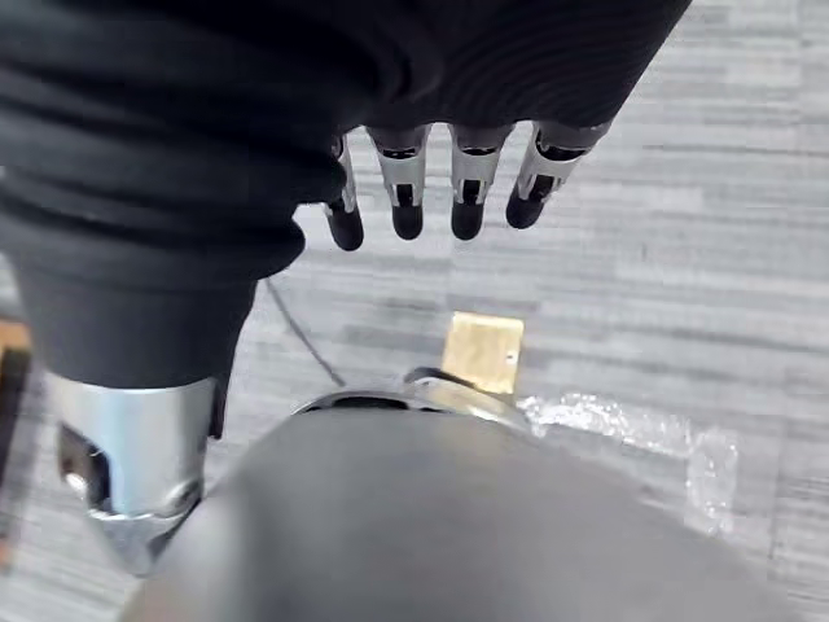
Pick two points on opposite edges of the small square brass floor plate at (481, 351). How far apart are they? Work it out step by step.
True span: about 11.4 cm
Edge pixels: (446, 346), (519, 358)
Span in the image = sqrt((519 - 446)^2 + (358 - 346)^2) = 74 px
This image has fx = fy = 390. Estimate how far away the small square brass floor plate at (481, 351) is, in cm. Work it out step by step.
Depth = focal length * true span / span in the image = 390 * 11.4 / 74 = 60.1 cm
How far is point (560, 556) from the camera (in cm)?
10.9
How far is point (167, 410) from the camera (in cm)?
9.0
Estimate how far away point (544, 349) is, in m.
0.600
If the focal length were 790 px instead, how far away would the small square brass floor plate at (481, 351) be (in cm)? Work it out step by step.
Depth = focal length * true span / span in the image = 790 * 11.4 / 74 = 121.7 cm
